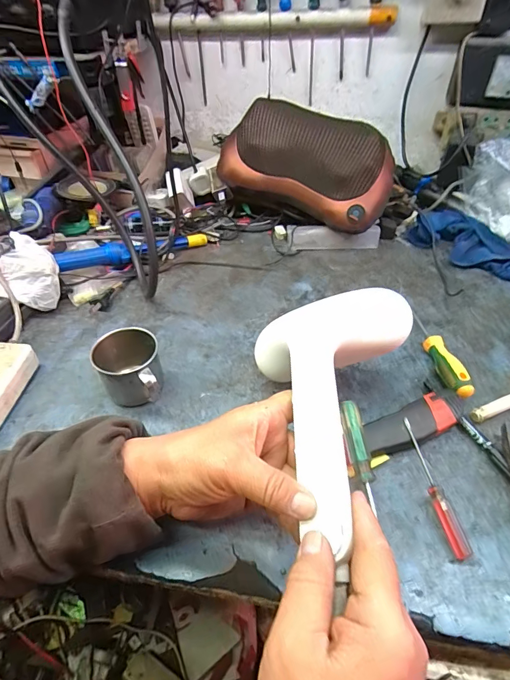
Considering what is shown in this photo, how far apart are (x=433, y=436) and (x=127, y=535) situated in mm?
299

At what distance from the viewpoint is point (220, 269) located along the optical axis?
639mm

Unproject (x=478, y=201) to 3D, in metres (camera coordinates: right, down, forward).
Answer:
(0.398, -0.246, 0.693)

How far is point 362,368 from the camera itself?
0.469m

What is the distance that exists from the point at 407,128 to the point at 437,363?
1.845 ft

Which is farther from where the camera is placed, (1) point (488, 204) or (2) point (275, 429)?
(1) point (488, 204)

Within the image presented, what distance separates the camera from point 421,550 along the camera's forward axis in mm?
322

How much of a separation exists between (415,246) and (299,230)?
0.679 ft

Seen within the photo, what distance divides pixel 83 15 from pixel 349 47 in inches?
18.47

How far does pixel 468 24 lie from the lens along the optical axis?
0.635 m

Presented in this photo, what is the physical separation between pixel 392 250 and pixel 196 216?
356mm

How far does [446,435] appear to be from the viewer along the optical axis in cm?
40.1

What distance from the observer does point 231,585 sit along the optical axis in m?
0.311

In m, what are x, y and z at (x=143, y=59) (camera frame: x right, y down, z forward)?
(-0.211, -0.532, 0.740)

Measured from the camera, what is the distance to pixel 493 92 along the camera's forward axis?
66.3 cm

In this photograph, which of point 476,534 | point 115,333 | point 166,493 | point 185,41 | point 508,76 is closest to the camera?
point 166,493

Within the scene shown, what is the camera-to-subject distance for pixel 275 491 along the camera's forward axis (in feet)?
0.841

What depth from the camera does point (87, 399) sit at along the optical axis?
443mm

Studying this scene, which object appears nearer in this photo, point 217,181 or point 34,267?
point 34,267

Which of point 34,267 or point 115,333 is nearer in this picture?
point 115,333

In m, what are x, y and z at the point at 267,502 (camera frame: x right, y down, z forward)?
(0.008, 0.106, 0.256)

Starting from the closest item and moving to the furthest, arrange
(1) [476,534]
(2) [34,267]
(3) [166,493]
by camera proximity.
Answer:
(3) [166,493] → (1) [476,534] → (2) [34,267]

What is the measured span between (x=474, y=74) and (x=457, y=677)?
2.671ft
